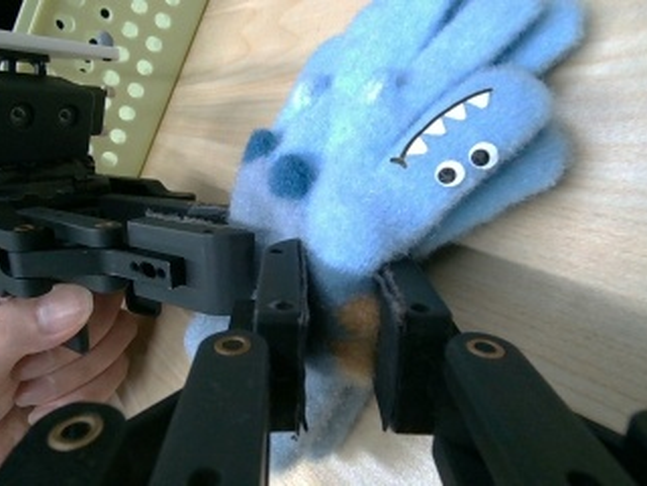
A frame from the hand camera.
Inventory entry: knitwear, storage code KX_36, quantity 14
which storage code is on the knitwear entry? The storage code is KX_36.
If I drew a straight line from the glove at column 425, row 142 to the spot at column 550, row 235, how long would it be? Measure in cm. 3.3 centimetres
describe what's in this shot Black gripper jaws are around fuzzy blue gloves with a cartoon face on a light wood surface, with a hand, another black mechanism and a yellow-green perforated bin at the left.
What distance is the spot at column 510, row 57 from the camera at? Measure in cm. 10.6 centimetres
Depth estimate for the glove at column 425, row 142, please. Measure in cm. 10.2 centimetres
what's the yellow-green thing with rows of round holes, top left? a perforated plastic basket
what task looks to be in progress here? gripping the blue gloves
